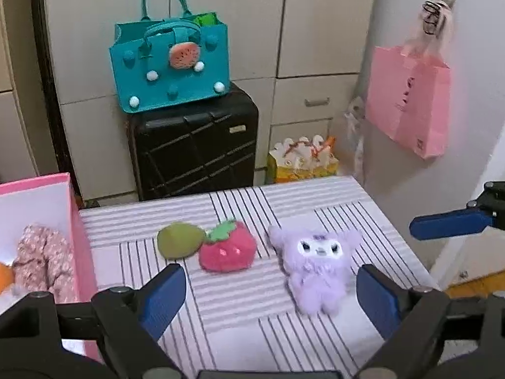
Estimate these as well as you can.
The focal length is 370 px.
**Question:** To bring the purple plush @ (316, 257) into the middle of the view after focusing on the red strawberry plush @ (229, 248), should I tell the operator to pan left or right?
**Answer:** Right

**Question:** Is the purple plush @ (316, 257)'s center x pixel coordinate less than the red strawberry plush @ (229, 248)'s?
**Answer:** No

